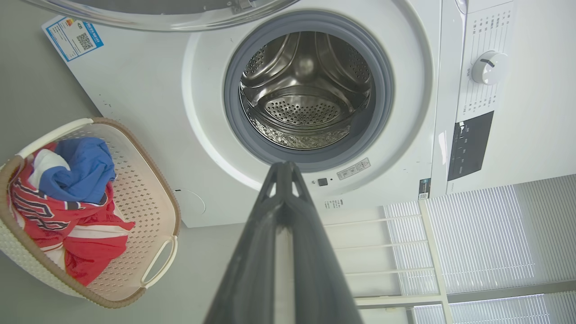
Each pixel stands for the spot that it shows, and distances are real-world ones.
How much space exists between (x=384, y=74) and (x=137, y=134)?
0.561 metres

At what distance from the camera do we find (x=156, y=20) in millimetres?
216

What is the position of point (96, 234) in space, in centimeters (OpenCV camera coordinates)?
(-37.0, 15.4, 41.9)

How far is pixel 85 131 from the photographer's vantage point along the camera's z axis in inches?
14.37

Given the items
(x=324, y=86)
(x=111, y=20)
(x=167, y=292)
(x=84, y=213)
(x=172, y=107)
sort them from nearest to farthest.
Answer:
(x=111, y=20)
(x=84, y=213)
(x=172, y=107)
(x=167, y=292)
(x=324, y=86)

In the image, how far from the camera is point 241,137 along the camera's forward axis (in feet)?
1.699

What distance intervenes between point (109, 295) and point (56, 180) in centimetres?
23.0

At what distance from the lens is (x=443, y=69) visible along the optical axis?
15.30 inches

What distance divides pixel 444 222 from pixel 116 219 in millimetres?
1803

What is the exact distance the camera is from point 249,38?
40.5cm

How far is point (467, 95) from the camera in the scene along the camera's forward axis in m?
0.417

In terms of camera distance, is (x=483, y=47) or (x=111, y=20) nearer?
(x=111, y=20)

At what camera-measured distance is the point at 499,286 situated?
133.9cm

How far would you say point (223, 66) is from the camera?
436 mm

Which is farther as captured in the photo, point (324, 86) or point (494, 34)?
point (324, 86)

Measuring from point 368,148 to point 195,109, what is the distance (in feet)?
1.312

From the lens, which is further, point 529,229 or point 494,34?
point 529,229

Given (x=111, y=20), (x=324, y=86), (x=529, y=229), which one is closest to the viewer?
(x=111, y=20)

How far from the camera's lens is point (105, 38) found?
40.4 cm

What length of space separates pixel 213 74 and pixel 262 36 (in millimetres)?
125

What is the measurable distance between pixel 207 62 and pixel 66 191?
314mm

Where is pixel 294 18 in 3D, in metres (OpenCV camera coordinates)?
(0.015, -0.239, 0.382)

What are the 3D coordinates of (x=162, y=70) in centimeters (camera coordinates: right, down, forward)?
(-24.2, -16.6, 42.8)
